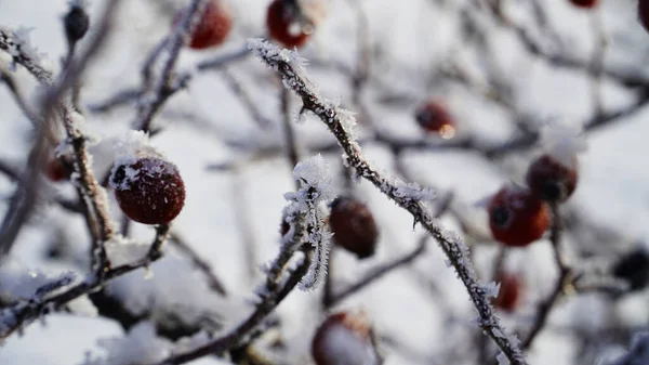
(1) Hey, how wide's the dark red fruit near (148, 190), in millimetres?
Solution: 13 mm.
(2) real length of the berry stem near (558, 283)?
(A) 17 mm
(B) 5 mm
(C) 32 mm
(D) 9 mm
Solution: (C) 32 mm
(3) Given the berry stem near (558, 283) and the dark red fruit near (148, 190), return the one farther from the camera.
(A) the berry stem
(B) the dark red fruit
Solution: (A) the berry stem
